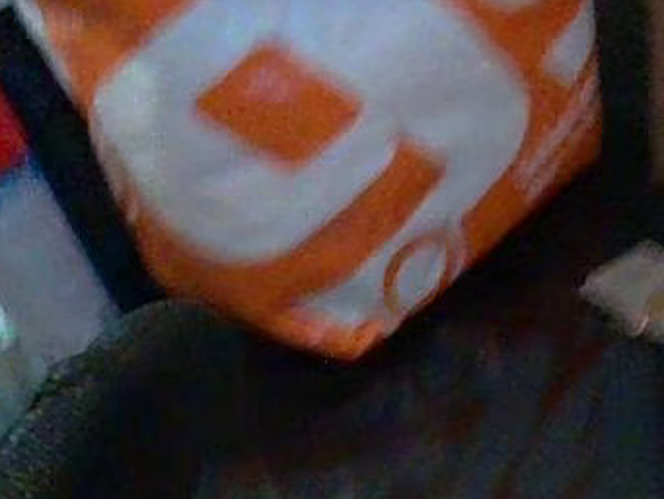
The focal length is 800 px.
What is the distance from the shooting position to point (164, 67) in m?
0.389

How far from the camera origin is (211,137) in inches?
15.89

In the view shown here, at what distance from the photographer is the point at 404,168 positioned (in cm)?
41.6

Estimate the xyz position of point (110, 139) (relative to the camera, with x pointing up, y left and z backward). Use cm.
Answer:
(5.6, 11.3, -42.6)

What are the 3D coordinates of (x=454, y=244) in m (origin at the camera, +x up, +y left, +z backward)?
(0.003, -0.073, -0.464)

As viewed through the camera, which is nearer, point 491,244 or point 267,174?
point 267,174

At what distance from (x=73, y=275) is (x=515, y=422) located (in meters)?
0.280

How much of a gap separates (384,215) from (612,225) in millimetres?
183

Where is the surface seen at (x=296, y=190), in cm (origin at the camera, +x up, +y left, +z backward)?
(3.0, 1.7, -41.2)

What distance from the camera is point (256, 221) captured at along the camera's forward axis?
0.428m

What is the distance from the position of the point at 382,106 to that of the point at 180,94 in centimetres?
9.8

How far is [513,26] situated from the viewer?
0.422 meters

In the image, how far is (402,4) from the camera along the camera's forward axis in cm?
38.2

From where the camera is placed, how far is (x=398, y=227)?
17.01 inches

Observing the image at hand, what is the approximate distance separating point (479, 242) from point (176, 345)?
40.8 centimetres

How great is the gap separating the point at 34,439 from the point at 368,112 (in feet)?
1.114

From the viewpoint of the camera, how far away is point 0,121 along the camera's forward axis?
450 millimetres

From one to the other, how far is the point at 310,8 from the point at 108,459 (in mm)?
323

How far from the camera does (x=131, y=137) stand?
16.40 inches

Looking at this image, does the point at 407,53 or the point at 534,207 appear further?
the point at 534,207
